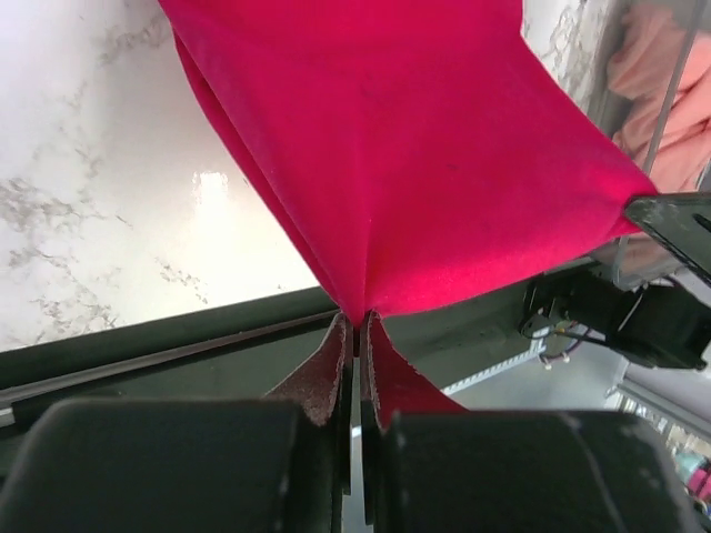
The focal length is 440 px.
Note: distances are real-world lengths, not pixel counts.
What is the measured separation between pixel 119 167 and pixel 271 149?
0.340ft

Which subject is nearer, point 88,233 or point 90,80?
point 90,80

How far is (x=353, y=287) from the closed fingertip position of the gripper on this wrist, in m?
0.016

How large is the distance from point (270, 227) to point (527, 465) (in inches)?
10.45

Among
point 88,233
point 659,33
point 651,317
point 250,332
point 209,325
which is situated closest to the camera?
point 88,233

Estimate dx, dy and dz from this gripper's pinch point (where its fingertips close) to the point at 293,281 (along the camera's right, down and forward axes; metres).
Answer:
(-0.046, -0.009, 0.160)

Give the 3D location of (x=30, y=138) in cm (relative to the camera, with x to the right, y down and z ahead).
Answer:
(-15.1, -5.9, 19.6)

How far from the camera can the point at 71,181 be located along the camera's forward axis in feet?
0.693

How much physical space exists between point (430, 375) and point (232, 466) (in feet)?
1.396

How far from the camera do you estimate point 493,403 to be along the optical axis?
0.546 meters

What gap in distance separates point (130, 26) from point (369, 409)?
0.218 meters

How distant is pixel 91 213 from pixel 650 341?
496 mm

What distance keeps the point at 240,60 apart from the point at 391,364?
15.6cm

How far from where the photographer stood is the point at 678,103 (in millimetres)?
460

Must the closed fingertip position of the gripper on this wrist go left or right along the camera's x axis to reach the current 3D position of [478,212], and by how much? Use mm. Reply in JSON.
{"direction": "right", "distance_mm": 56}

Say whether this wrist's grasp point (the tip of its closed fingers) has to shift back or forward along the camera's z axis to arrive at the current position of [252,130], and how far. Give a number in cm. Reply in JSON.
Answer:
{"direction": "forward", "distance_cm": 2.3}

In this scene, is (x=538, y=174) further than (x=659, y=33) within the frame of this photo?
No

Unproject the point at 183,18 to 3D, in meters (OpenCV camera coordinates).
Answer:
(-0.077, -0.109, 0.187)

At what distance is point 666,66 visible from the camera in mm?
406

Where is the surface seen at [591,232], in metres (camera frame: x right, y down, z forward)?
(0.126, -0.020, 0.237)

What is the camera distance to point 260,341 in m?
0.311

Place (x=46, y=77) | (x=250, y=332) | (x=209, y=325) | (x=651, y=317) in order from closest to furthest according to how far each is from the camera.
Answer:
(x=46, y=77)
(x=209, y=325)
(x=250, y=332)
(x=651, y=317)

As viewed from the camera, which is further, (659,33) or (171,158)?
(659,33)

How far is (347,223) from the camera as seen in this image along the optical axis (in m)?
0.153

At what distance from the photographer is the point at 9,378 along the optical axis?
0.229 meters

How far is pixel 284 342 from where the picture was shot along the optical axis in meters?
0.322

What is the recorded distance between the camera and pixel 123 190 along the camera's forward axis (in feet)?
0.741
